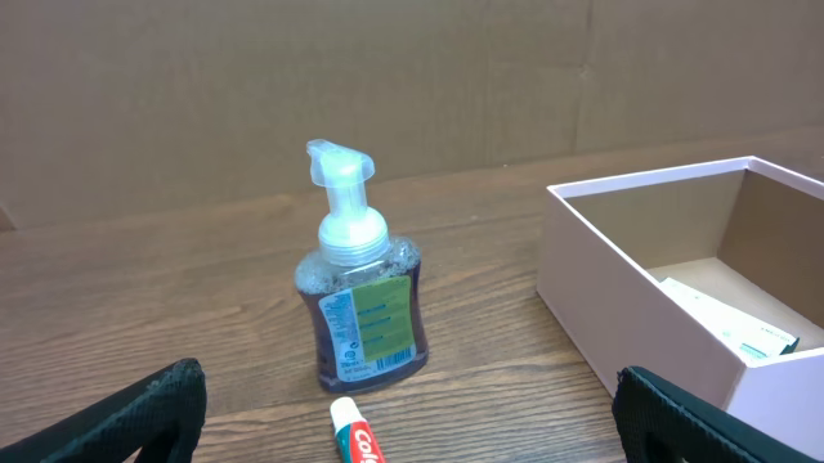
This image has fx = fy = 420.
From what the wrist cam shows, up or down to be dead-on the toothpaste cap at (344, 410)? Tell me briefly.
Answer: Go down to aim at the toothpaste cap at (344, 410).
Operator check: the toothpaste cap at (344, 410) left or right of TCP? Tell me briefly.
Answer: Left, judging by the image.
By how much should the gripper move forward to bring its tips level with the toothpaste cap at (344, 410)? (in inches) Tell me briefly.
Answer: About 4.6 inches, forward only.
